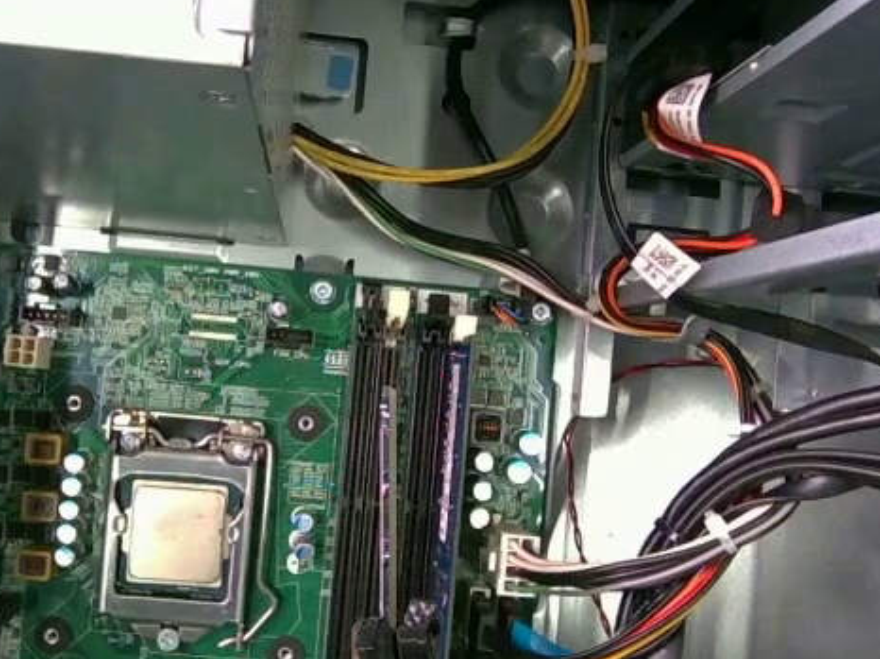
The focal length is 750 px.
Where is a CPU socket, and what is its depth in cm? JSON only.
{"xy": [187, 474], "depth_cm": 23.7}
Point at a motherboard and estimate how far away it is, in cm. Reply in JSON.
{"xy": [108, 493], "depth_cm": 23.6}
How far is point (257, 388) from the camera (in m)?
0.244
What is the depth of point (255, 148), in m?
0.143
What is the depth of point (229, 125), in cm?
13.1
